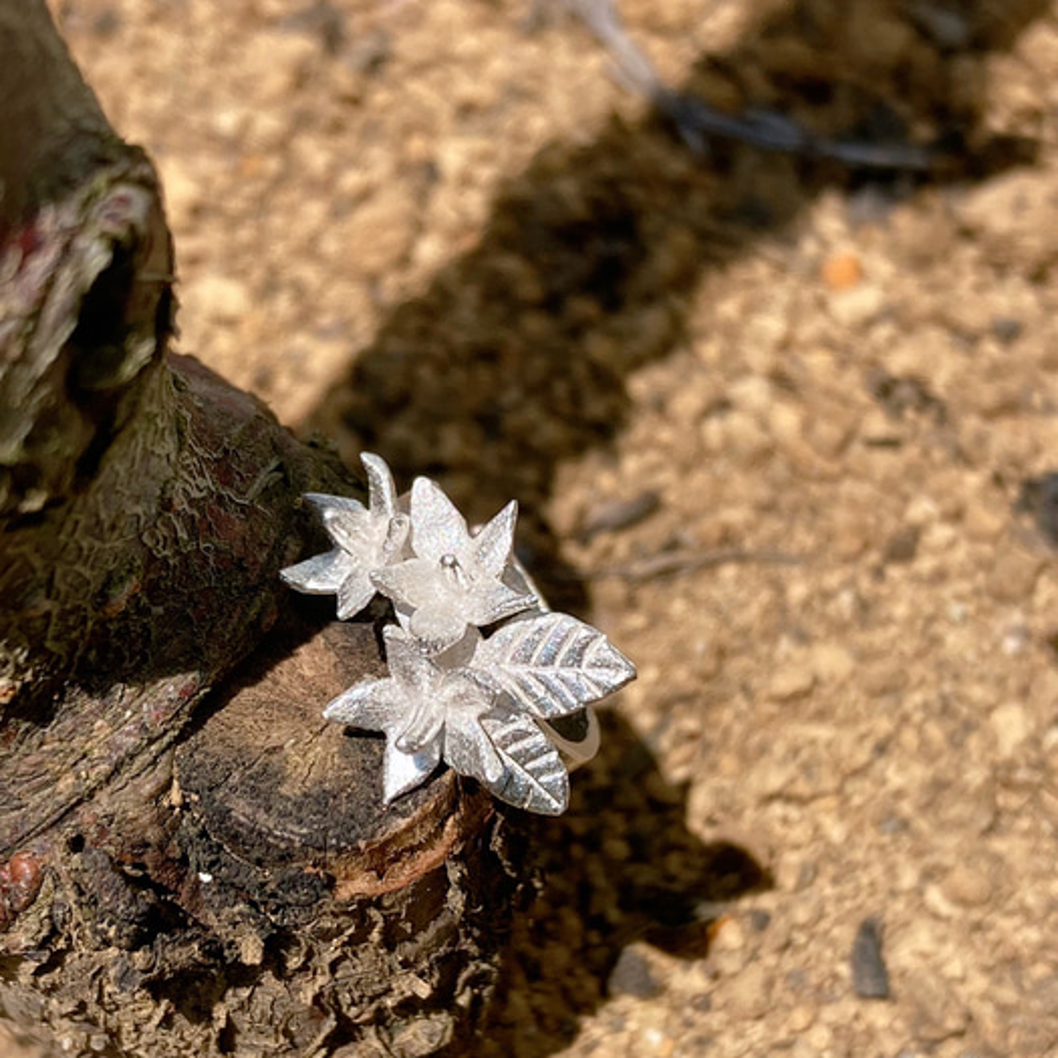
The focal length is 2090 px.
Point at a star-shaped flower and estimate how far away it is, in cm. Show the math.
Pixel: (422, 716)
Edges: (375, 680), (498, 778)
Size in the image = √((498 − 375)² + (778 − 680)²) = 157 px
Real size ≈ 1.2 cm
Distance = focal length × real size ÷ size in the image = 2090 × 1.2 ÷ 157 = 16.0 cm
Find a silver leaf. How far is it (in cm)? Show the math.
Pixel: (551, 664)
Edges: (474, 657), (635, 672)
Size in the image = √((635 − 474)² + (672 − 657)²) = 162 px
Real size ≈ 1.2 cm
Distance = focal length × real size ÷ size in the image = 2090 × 1.2 ÷ 162 = 15.5 cm
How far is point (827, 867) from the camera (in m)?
0.200
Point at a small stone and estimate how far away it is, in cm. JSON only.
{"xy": [869, 962], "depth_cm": 19.4}
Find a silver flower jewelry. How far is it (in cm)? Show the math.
Pixel: (448, 647)
Edges: (327, 494), (565, 805)
Size in the image = √((565 − 327)² + (805 − 494)²) = 392 px
Real size ≈ 3.0 cm
Distance = focal length × real size ÷ size in the image = 2090 × 3.0 ÷ 392 = 16.0 cm
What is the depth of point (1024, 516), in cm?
21.9
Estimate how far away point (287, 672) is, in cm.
16.5
